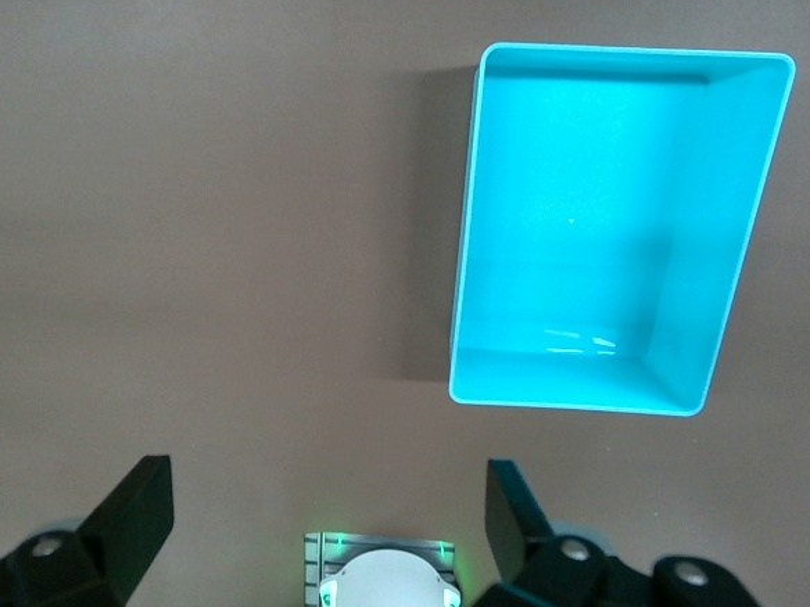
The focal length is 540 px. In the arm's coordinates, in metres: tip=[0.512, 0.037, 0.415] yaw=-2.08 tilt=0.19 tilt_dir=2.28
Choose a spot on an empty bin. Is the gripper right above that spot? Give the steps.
Empty bin: pixel (465, 233)
Where the gripper would land: (380, 217)
Gap right in the picture ≈ 0.078 m
Gap up in the picture ≈ 0.004 m
Picture right, in the arm's axes = (cos(yaw), sin(yaw)) = (cos(-2.08), sin(-2.08)) = (-0.487, -0.873)
Picture up, in the arm's axes = (-sin(yaw), cos(yaw)) = (0.873, -0.487)
Move = gap right * picture right + gap up * picture up = 0.078 * (-0.487, -0.873) + 0.004 * (0.873, -0.487) = (-0.034, -0.070) m
New position = tip + move = (0.512, 0.037) + (-0.034, -0.070) = (0.478, -0.033) m
Length of the move = sqrt((-0.034)^2 + (-0.070)^2) = 0.078 m
Lined up (within 0.02 m)? 0.078 >= 0.02, so no
